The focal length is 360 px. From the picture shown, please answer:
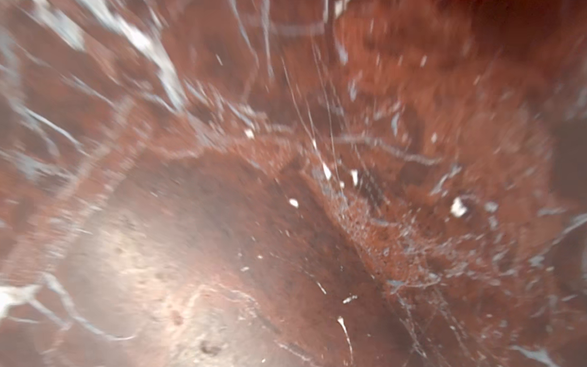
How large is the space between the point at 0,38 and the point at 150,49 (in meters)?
0.060

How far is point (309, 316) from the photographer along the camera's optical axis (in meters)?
0.142

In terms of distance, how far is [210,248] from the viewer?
14.6 centimetres

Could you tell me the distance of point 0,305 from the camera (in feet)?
0.496

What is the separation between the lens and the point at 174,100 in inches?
5.88

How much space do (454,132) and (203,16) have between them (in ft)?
0.349

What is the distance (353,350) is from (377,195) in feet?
0.196

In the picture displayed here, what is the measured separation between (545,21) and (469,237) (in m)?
0.082

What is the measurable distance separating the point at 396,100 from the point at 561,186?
7.2 cm

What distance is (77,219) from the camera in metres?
0.150

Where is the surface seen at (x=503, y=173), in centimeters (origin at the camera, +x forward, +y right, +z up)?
(13.9, 8.3, 0.3)

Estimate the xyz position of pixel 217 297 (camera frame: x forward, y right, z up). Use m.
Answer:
(0.145, -0.031, -0.044)

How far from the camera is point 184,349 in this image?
14.5cm

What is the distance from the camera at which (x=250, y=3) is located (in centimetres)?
14.9

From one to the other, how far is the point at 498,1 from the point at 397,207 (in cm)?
8.2

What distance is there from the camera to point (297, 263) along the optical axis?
0.470ft

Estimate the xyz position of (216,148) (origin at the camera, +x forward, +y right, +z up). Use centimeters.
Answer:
(14.8, -3.0, 1.2)

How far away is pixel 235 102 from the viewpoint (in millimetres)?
148
